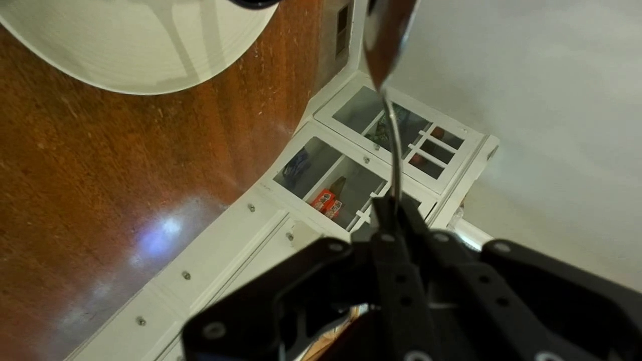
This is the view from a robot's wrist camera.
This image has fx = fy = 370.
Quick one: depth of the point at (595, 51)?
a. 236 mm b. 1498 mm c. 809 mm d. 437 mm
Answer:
b. 1498 mm
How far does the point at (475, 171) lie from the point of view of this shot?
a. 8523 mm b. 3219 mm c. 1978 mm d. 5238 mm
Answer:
c. 1978 mm
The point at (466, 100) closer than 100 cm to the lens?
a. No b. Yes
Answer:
a. No
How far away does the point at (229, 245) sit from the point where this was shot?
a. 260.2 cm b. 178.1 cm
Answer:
b. 178.1 cm
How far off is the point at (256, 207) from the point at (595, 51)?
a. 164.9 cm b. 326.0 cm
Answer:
a. 164.9 cm
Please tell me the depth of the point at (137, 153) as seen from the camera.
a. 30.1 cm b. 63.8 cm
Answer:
a. 30.1 cm
